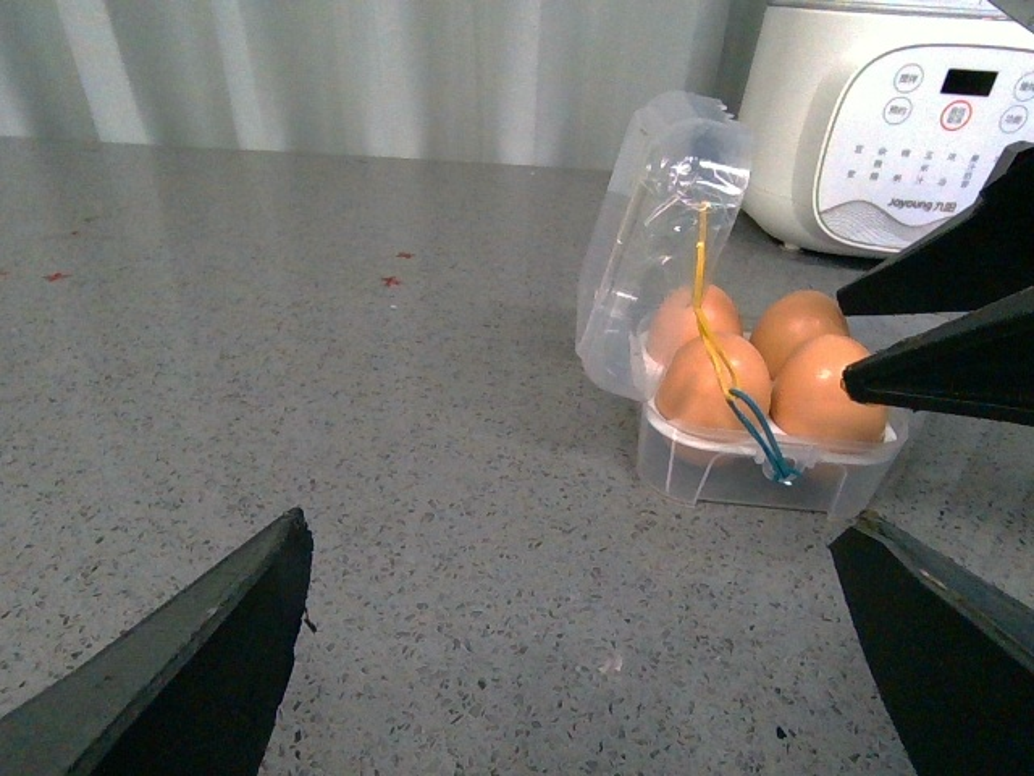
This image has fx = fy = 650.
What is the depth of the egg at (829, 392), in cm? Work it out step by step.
Real span ~ 4.0 cm
Endpoints: (829, 335), (829, 440)
Apparent span = 440 - 335 = 105 px
Depth = focal length * real span / apparent span = 650 * 4.0 / 105 = 24.8 cm
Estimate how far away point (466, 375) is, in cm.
32.3
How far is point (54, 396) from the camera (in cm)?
28.9
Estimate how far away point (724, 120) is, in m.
0.189
